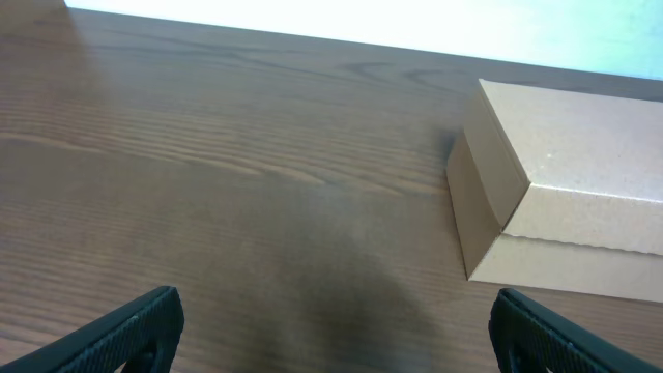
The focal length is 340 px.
From the camera's point of view, is the spot at 483,90 more than 20 cm away?
Answer:
Yes
Could you estimate how far the spot at 23,328 is from the camera?
Answer:
21.1 cm
Range to the spot at 390,263?
Answer:
26.6 cm
Can you tell how far the spot at 397,193 is from the camera?
Answer:
32.2 cm
Distance of the spot at 403,199 from the lens?
Answer:
31.7 cm
Which one is deeper in the image, the spot at 584,96 or the spot at 339,342?
Answer:
The spot at 584,96
Give me the direct distance from the spot at 390,263 to the spot at 397,193.
Answer:
8.0 cm
